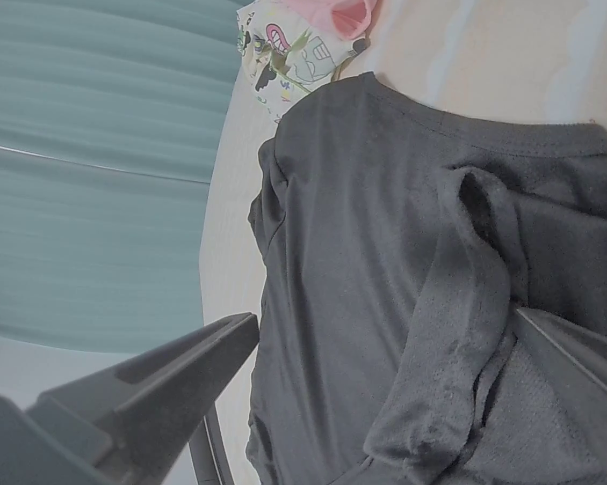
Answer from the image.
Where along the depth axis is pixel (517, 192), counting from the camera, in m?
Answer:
Its depth is about 0.082 m.
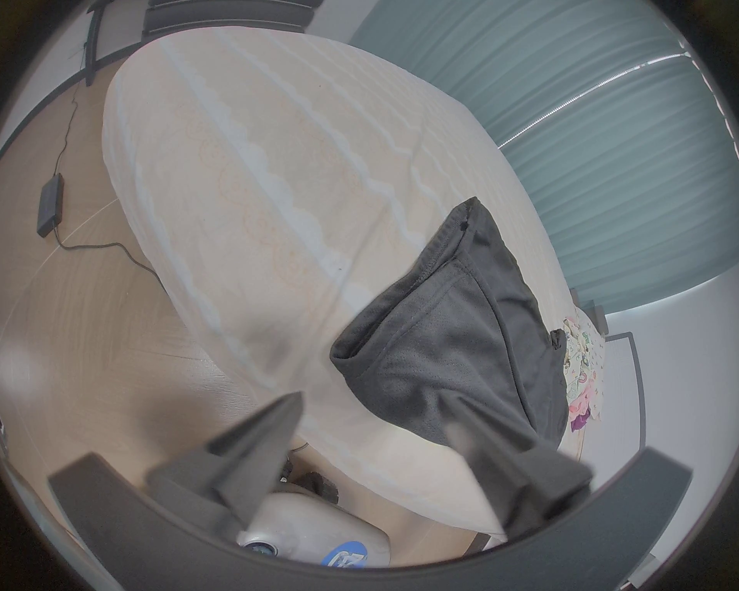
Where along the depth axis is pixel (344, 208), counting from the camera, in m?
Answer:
Its depth is about 0.126 m.
